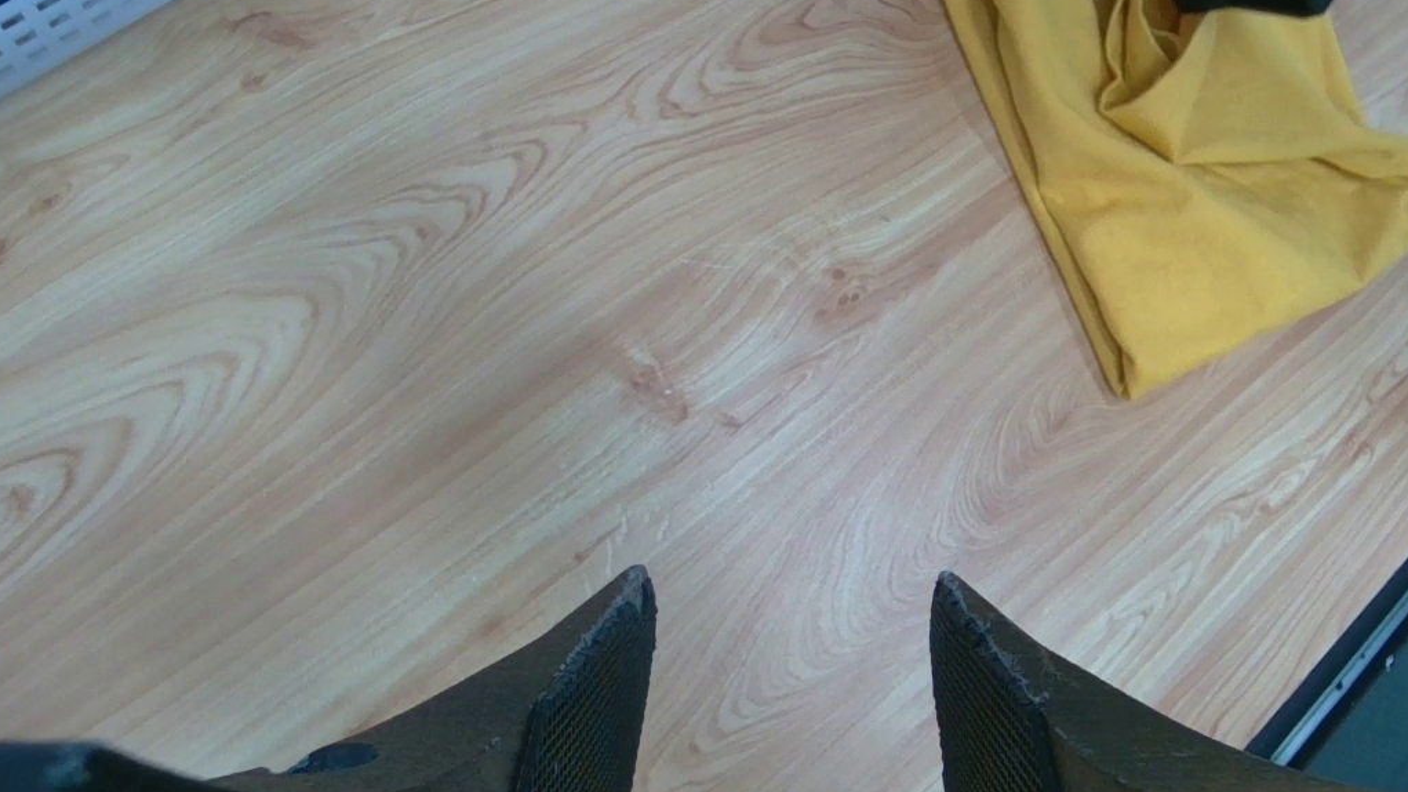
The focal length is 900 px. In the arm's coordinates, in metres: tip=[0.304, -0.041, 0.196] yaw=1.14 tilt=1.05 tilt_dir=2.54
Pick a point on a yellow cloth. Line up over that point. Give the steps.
Yellow cloth: at (1226, 202)
Going straight down, the gripper lands at: (648, 610)
Error right in the picture ≈ 0.257 m
Error up in the picture ≈ 0.190 m
Picture right, in the arm's axes = (cos(yaw), sin(yaw)) = (cos(1.14), sin(1.14)) = (0.418, 0.909)
Picture up, in the arm's axes = (-sin(yaw), cos(yaw)) = (-0.909, 0.418)
Move = error right × picture right + error up × picture up = 0.257 × (0.418, 0.909) + 0.190 × (-0.909, 0.418) = (-0.065, 0.313) m
Target = tip + move = (0.304, -0.041) + (-0.065, 0.313) = (0.239, 0.272) m
Length of the move = √((-0.065)² + 0.313²) = 0.320 m
Lined up to begin with (within 0.02 m)? 0.320 ≥ 0.02, so no
